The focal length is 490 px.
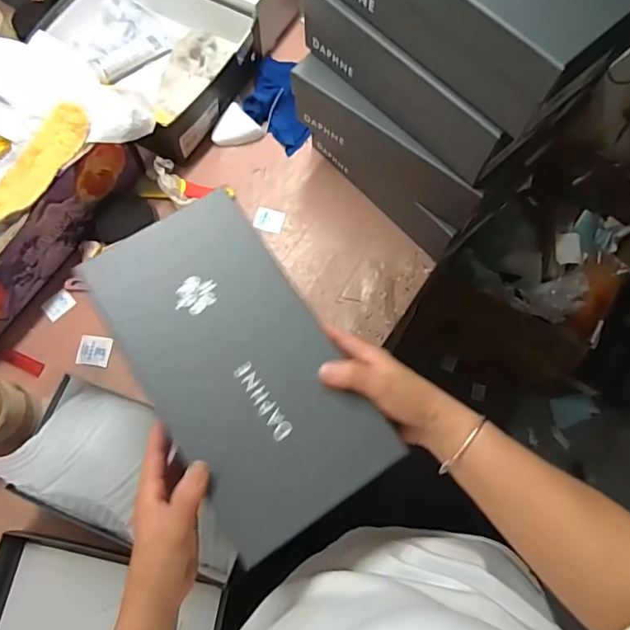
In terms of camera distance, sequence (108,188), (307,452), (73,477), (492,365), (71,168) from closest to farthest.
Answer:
(307,452) < (73,477) < (71,168) < (108,188) < (492,365)

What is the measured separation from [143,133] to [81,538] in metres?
0.57

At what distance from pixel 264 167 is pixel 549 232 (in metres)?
0.70

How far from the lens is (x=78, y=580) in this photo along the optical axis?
67.2 centimetres

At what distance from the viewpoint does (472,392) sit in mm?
1397

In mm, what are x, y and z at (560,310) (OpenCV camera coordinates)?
(509, -9, 1041)

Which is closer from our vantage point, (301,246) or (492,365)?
(301,246)

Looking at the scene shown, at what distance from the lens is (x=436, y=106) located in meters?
0.65

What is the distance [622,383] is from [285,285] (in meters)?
1.25

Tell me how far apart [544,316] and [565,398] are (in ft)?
1.37

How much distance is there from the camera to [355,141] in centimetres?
77.2

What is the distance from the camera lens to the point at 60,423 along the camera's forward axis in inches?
23.11

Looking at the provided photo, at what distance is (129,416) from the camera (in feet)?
1.99

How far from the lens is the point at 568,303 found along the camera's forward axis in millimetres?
1033

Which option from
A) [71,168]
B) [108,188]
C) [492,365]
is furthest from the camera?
[492,365]

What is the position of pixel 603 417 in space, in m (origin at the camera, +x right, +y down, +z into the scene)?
(0.772, 0.276, 1.344)

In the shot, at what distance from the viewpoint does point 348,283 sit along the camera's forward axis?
74.9 centimetres

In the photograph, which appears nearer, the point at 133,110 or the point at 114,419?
the point at 114,419

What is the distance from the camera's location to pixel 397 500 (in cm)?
66.5

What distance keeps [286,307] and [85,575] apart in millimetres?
529

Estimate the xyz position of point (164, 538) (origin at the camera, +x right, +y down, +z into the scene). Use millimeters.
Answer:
(-115, 170, 370)

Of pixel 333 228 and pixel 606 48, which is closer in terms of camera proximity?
pixel 606 48

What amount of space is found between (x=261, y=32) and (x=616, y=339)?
1.17 meters
